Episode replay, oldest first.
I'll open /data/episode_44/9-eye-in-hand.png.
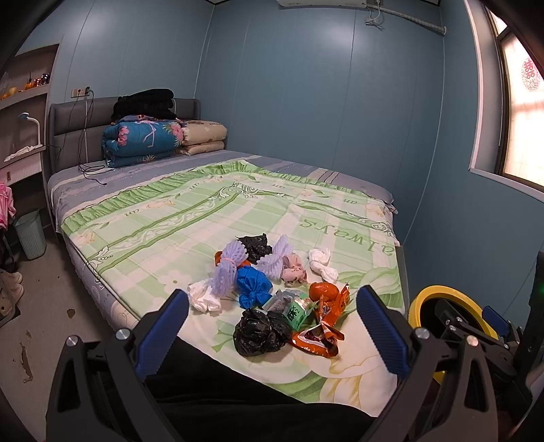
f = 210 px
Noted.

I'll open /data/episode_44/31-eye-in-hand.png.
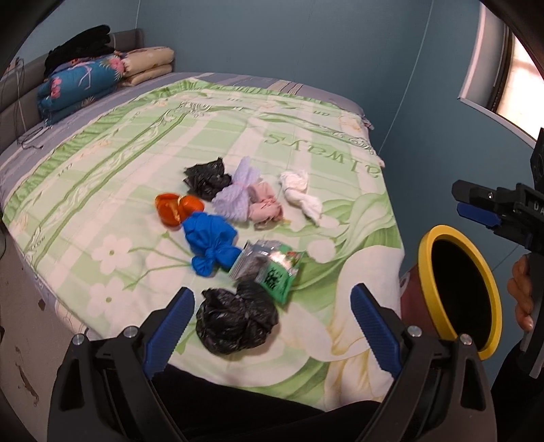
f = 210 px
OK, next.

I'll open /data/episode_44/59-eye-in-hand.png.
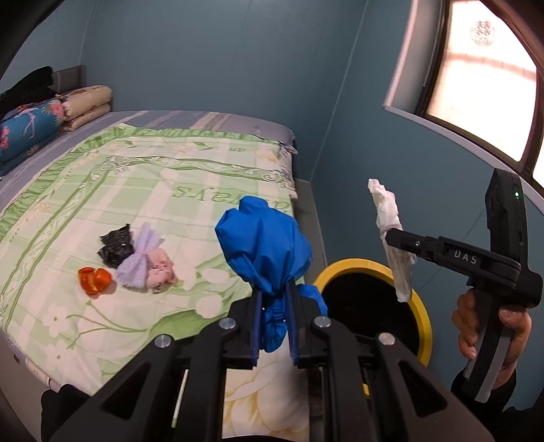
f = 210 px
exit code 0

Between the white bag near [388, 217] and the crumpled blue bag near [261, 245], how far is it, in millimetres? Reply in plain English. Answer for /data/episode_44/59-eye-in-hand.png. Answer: The distance separating the crumpled blue bag near [261, 245] and the white bag near [388, 217] is roughly 159 mm.
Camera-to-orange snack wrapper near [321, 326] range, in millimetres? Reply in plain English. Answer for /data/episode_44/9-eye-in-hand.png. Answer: In camera coordinates, the orange snack wrapper near [321, 326] has a depth of 303 mm.
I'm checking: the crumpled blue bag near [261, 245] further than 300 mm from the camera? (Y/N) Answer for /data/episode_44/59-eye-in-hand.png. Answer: N
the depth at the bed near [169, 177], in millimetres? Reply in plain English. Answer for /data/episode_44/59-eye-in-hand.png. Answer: The bed near [169, 177] appears at a camera distance of 588 mm.
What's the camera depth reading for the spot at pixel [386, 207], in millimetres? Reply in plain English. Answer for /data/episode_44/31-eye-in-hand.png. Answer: The spot at pixel [386, 207] is at a depth of 442 mm.
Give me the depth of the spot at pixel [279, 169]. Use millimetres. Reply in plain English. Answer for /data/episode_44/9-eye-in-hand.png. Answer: The depth at the spot at pixel [279, 169] is 1491 mm.
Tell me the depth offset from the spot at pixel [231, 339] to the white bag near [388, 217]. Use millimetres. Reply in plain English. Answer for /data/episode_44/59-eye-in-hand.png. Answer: Relative to the camera, the white bag near [388, 217] is deeper than the spot at pixel [231, 339] by 127 mm.
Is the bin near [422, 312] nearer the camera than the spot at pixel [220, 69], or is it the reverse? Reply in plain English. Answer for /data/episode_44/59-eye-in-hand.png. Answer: Between the bin near [422, 312] and the spot at pixel [220, 69], the lens is nearest to the bin near [422, 312].
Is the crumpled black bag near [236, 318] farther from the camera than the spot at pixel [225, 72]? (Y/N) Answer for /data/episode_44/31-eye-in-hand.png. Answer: N
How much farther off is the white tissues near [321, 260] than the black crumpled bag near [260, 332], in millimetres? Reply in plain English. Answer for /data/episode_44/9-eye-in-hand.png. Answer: The depth of the white tissues near [321, 260] exceeds that of the black crumpled bag near [260, 332] by 244 mm.
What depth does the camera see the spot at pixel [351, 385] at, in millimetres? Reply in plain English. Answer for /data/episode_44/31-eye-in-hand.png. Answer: The depth of the spot at pixel [351, 385] is 185 mm.
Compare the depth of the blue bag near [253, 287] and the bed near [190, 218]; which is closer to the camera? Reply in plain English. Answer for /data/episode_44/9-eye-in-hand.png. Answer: Comparing how far the blue bag near [253, 287] and the bed near [190, 218] are from the camera, the nearer is the blue bag.
